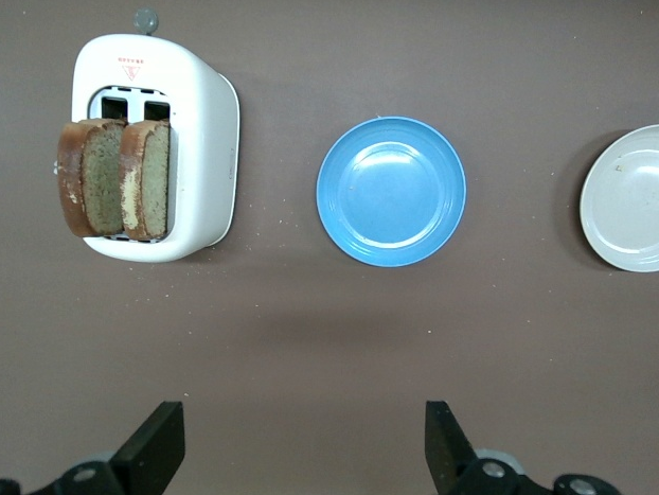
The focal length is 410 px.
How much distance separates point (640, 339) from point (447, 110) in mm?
446

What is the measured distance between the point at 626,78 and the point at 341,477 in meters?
0.706

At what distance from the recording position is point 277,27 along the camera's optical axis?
53.2 cm

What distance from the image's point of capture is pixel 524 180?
56.3 centimetres

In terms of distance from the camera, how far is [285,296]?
23.38 inches

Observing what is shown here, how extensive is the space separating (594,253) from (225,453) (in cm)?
63.1

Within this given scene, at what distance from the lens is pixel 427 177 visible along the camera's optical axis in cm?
55.6

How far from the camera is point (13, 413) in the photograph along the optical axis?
628 mm

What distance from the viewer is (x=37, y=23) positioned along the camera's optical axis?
1.750ft

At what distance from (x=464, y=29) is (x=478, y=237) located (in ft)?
0.904

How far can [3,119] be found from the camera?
55.4 cm

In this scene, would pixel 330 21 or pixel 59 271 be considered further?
pixel 59 271

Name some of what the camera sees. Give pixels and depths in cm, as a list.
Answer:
- white toaster (207, 123): 41.6 cm
- beige plate (630, 197): 55.7 cm
- blue plate (391, 190): 56.1 cm

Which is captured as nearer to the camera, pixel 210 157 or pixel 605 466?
pixel 210 157

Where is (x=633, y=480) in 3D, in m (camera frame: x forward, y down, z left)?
(0.642, 0.372, -0.485)

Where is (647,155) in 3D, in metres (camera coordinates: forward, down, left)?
(0.548, -0.124, -0.429)

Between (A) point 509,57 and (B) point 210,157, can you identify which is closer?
(B) point 210,157

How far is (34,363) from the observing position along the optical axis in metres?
0.614
